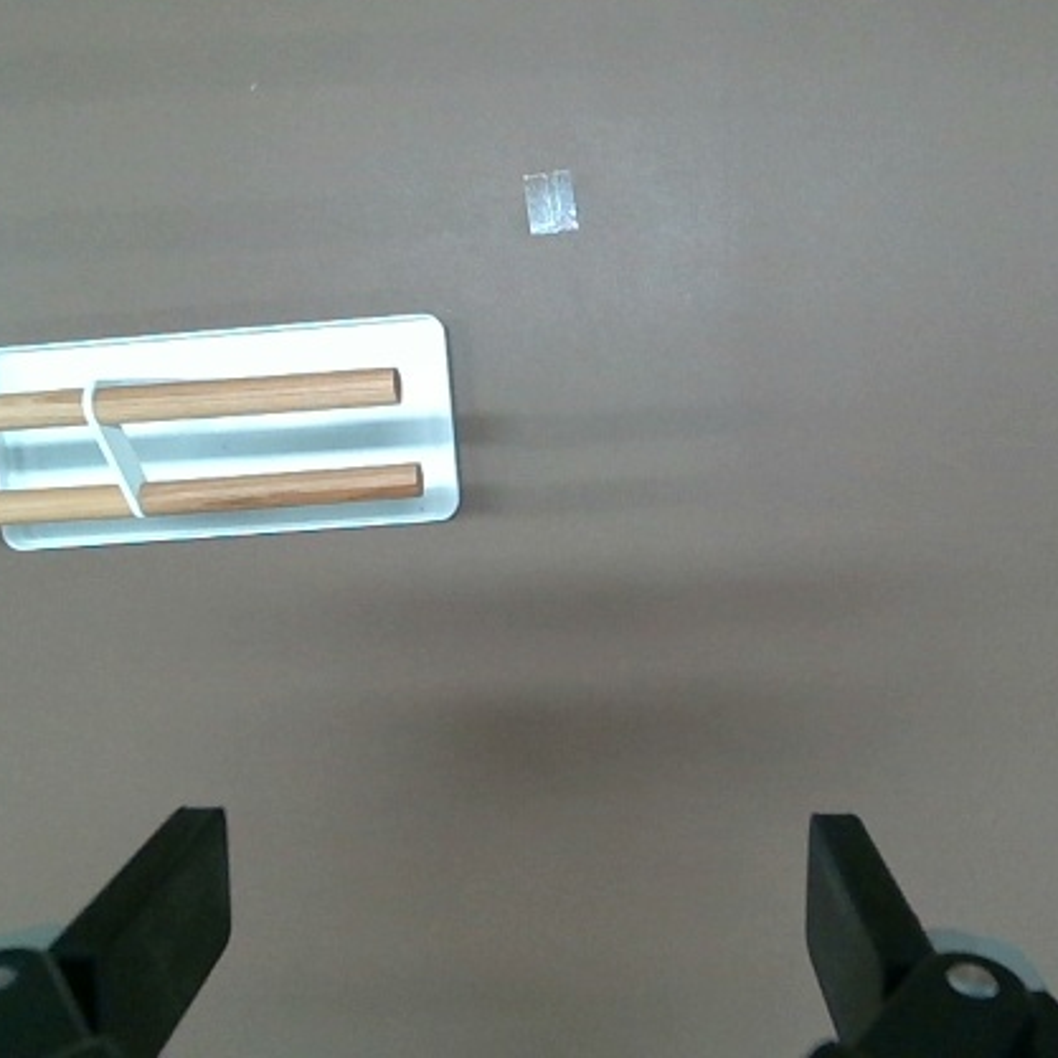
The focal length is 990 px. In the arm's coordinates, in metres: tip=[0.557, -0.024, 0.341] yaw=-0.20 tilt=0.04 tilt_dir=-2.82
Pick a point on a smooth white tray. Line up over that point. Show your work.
Smooth white tray: at (414, 430)
Spot straight below the gripper: (586, 508)
Gap right in the picture ≈ -0.086 m
Gap up in the picture ≈ 0.044 m
Picture right, in the arm's axes = (cos(yaw), sin(yaw)) = (cos(-0.20), sin(-0.20)) = (0.980, -0.199)
Picture up, in the arm's axes = (-sin(yaw), cos(yaw)) = (0.199, 0.980)
Move = gap right × picture right + gap up × picture up = -0.086 × (0.980, -0.199) + 0.044 × (0.199, 0.980) = (-0.076, 0.060) m
Goal = tip + move = (0.557, -0.024) + (-0.076, 0.060) = (0.481, 0.036) m
Length of the move = √((-0.076)² + 0.060²) = 0.097 m
Lined up before the move (within 0.02 m)? 0.097 ≥ 0.02, so no
